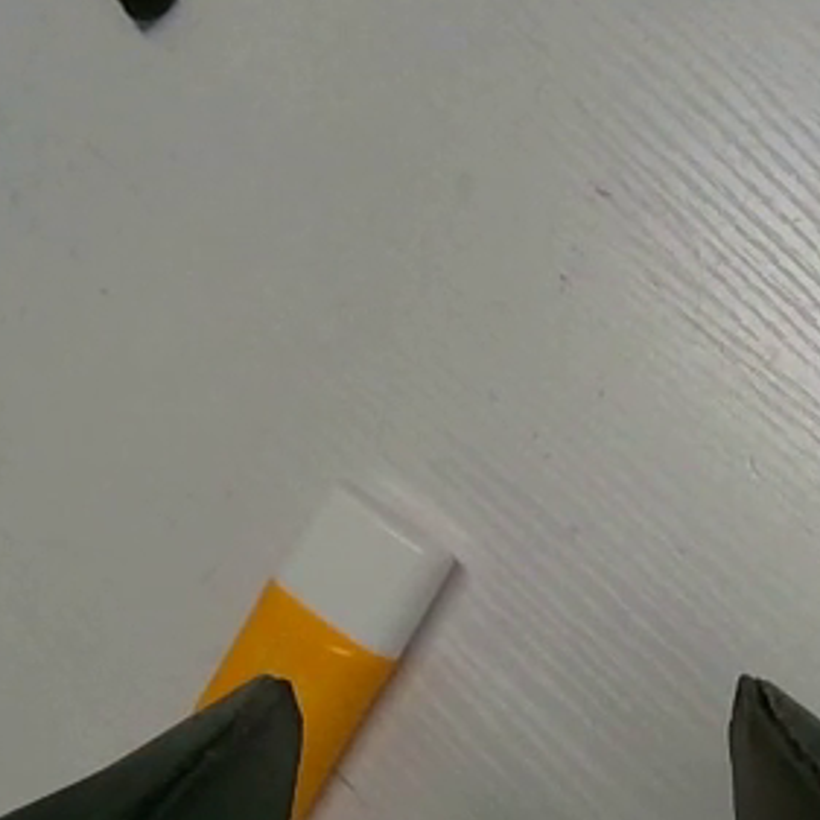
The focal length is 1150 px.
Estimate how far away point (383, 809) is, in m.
0.268
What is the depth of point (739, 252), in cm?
25.0
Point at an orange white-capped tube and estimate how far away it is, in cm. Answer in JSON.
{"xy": [331, 628], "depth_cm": 25.3}
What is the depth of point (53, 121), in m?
0.298
